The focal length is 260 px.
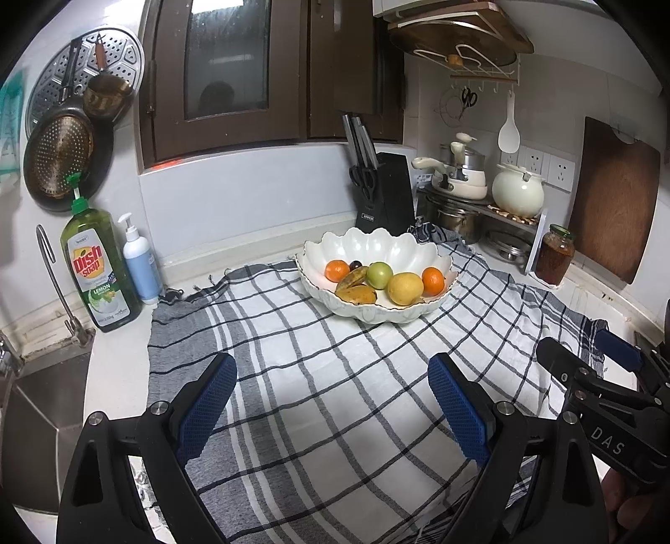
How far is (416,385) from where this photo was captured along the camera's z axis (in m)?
0.300

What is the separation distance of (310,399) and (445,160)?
70.3 centimetres

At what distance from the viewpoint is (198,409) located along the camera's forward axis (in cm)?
7.3

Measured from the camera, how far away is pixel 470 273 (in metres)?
0.531

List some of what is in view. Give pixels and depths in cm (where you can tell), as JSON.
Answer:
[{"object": "dark small fruit", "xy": [356, 264], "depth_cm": 50.6}, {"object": "dish soap bottle", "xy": [98, 272]}, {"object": "white scalloped bowl", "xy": [401, 247], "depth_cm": 54.1}, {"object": "yellow fruit", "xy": [405, 288], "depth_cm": 40.2}, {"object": "jar", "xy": [555, 260]}, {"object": "cutting board", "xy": [616, 201]}]

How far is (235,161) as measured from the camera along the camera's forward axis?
18.56 inches

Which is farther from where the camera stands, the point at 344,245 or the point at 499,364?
the point at 344,245

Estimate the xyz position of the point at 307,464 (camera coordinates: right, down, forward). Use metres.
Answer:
(-0.025, 0.184, 0.215)

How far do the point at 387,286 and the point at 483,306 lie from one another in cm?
19.9

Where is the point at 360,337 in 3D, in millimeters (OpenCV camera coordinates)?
(43, 80, 377)

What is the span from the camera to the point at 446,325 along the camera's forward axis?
396mm

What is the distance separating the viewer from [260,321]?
40.7 centimetres

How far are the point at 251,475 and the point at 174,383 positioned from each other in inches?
6.59

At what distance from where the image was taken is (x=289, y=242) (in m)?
0.623

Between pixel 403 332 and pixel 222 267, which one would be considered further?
pixel 222 267

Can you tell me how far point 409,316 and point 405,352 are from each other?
2.08 inches

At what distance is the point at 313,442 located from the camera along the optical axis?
23.7 centimetres

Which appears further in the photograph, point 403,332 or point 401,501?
point 403,332
